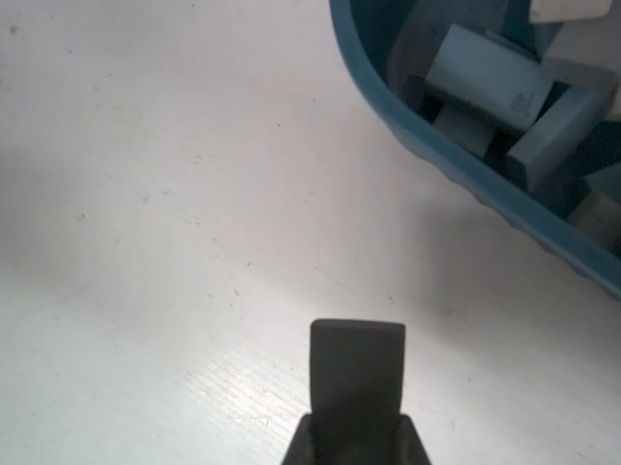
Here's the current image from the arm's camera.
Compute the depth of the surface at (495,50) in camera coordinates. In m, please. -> 0.131 metres
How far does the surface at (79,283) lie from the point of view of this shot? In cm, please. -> 18.8 centimetres
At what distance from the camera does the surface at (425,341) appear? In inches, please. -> 6.0 inches
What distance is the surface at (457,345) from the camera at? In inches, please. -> 5.9 inches
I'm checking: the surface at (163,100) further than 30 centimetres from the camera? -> no
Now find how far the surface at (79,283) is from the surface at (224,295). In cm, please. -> 7.4 centimetres
